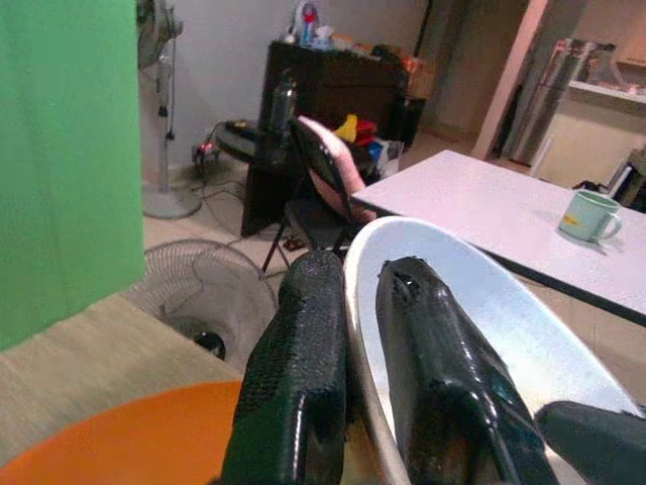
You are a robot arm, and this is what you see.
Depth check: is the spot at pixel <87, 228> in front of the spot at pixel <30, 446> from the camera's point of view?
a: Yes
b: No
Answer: b
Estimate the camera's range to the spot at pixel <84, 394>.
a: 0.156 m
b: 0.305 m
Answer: b
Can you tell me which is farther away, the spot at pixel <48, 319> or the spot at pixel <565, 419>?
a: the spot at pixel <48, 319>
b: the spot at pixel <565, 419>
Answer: a
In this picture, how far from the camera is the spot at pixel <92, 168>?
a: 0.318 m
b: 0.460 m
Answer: a
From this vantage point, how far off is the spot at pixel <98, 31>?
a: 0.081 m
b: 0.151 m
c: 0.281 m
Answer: c
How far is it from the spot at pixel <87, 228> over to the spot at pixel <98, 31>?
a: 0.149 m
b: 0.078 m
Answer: a
